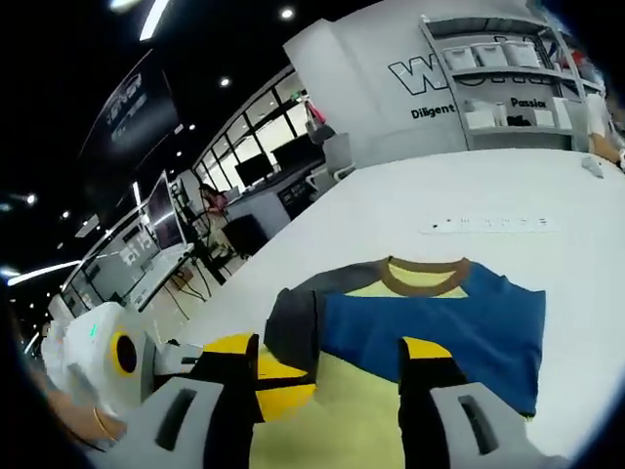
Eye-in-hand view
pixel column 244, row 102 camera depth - 3.13 m.
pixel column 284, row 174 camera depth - 2.49 m.
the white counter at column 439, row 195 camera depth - 0.44 m.
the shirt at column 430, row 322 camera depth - 0.20 m.
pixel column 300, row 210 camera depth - 2.22 m.
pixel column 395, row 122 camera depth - 2.03 m.
